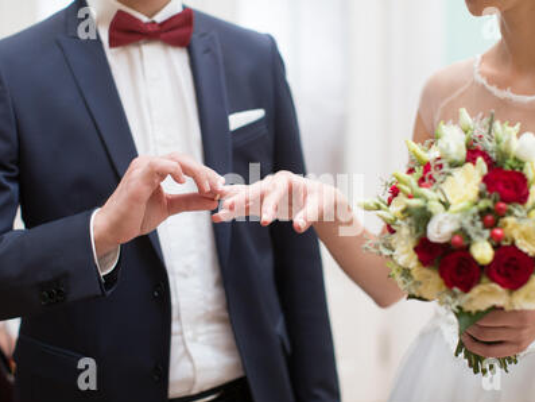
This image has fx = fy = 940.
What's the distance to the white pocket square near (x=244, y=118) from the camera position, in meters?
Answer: Approx. 1.311m.
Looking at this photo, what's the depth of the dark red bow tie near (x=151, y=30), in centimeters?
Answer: Approx. 126.7cm.
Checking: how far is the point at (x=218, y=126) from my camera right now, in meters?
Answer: Approx. 1.282m.
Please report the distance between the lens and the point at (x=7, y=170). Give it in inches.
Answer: Approx. 47.6in.
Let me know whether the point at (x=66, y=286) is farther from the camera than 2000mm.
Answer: No.
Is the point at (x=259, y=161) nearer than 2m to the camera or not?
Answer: Yes.
